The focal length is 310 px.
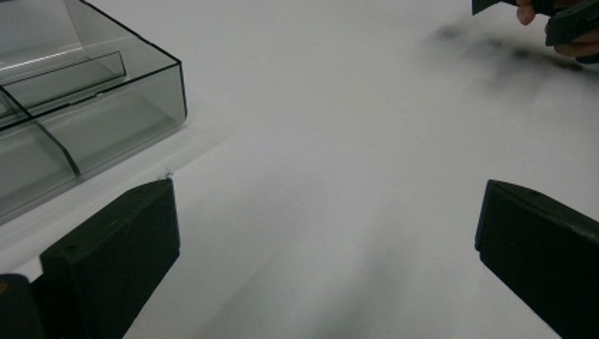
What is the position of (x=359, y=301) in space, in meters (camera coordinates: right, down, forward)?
(0.027, 0.059, 0.136)

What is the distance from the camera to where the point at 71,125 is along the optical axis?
0.126 m

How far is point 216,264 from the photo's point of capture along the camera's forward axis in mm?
138

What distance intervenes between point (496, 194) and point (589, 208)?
0.180 meters

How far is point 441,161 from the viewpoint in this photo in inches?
8.08

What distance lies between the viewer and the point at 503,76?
0.301 m

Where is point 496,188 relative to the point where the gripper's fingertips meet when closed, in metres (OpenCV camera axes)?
(0.041, -0.003, -0.035)

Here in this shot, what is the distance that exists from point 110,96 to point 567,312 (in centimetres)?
16.4

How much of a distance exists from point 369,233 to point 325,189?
0.113 feet

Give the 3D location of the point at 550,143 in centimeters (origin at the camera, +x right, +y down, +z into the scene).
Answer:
(19.5, -2.1, 23.7)

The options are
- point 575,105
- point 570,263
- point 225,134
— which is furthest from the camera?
point 575,105

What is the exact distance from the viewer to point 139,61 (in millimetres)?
174

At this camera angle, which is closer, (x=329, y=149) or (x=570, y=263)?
(x=570, y=263)

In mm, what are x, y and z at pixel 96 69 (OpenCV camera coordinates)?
(-136, -67, 204)

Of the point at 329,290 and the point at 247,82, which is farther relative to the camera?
the point at 247,82

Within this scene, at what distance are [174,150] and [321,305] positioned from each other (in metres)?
0.118

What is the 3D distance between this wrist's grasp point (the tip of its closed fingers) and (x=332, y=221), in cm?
5.3

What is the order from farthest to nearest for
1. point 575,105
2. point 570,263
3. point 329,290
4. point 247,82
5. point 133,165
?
1. point 575,105
2. point 247,82
3. point 133,165
4. point 329,290
5. point 570,263

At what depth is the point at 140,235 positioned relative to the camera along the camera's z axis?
0.068 meters

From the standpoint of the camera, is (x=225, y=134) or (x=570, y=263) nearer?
(x=570, y=263)

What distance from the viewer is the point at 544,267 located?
0.220 ft

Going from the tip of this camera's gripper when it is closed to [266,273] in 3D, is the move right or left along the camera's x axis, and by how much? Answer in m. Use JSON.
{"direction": "left", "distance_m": 0.025}

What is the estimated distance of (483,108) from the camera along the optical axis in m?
0.257

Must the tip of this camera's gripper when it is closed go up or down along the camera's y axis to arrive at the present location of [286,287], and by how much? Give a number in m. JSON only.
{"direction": "down", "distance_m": 0.045}

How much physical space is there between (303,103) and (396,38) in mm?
166

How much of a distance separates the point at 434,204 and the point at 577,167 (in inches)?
5.20

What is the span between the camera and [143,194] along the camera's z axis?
7.4 cm
